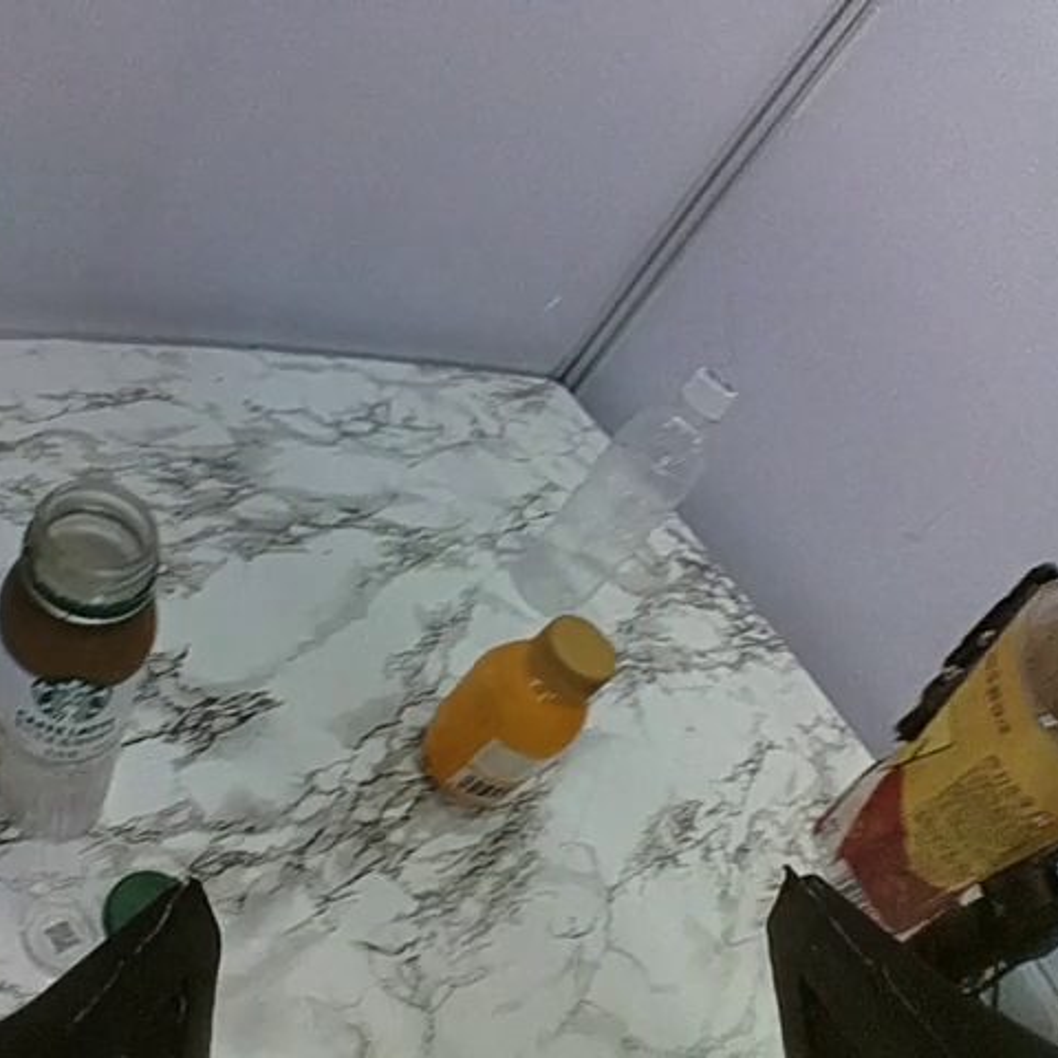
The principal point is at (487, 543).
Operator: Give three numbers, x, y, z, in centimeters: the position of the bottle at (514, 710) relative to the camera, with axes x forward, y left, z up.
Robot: (34.8, -1.3, -7.9)
